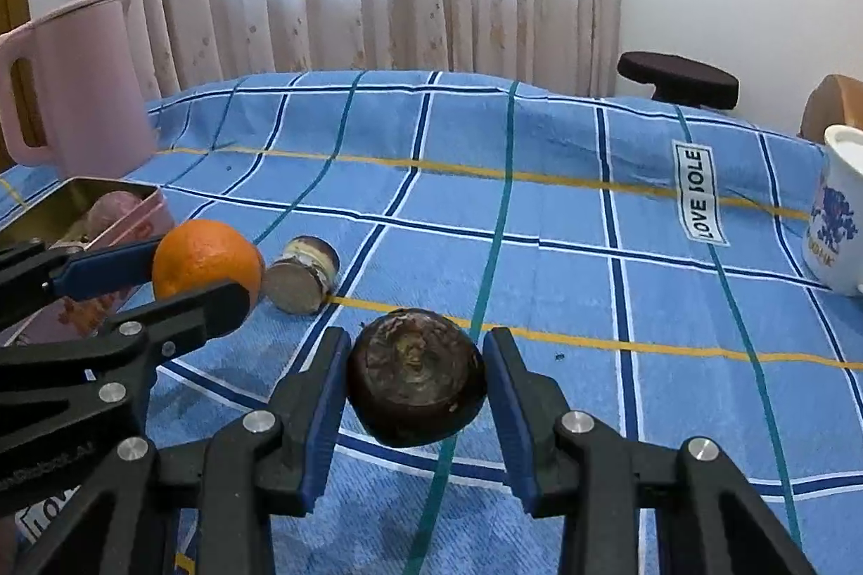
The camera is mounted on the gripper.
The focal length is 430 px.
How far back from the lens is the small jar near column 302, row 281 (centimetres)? 21.4 cm.
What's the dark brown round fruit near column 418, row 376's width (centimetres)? I'd estimate 3.7 cm.
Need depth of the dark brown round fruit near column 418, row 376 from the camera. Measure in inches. Looks like 4.2 in.
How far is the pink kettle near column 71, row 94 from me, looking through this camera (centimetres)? I'd estimate 34.4 cm.
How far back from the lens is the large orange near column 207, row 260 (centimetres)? Somewhere near 14.2 cm.
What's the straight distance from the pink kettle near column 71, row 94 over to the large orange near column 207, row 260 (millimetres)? About 393 mm, straight-line.
